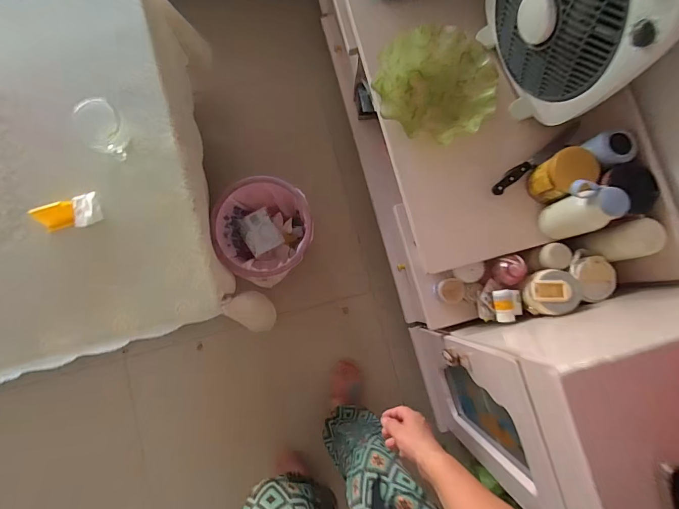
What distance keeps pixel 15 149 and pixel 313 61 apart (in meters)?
0.826

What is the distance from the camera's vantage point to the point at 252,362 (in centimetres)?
124.5

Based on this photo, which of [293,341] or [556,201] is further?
[293,341]

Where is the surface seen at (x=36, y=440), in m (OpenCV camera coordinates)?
(-1.143, 0.701, 1.386)

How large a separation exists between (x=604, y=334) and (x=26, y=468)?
1906mm

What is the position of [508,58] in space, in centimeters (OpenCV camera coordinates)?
(31.0, -35.8, 67.2)

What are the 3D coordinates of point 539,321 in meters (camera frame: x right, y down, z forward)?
(0.376, 0.126, 0.692)

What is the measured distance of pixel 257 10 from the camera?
1109 millimetres

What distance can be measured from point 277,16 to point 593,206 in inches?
40.82

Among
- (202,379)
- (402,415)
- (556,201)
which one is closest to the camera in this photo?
(402,415)

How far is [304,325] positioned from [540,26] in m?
1.045

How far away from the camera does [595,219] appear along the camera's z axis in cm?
58.9

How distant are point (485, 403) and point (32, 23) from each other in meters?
1.234

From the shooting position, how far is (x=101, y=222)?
72.6cm

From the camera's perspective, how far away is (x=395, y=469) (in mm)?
652

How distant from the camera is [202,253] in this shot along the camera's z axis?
74.4 centimetres

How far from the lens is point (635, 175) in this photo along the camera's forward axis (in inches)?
24.21

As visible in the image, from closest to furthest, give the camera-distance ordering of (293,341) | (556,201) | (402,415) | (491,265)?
(402,415), (556,201), (491,265), (293,341)

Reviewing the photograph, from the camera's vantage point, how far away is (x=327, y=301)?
1.305 meters

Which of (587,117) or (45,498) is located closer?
(587,117)

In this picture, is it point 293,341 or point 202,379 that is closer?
point 202,379

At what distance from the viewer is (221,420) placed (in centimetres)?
119.6

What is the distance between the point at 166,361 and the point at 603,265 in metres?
1.171
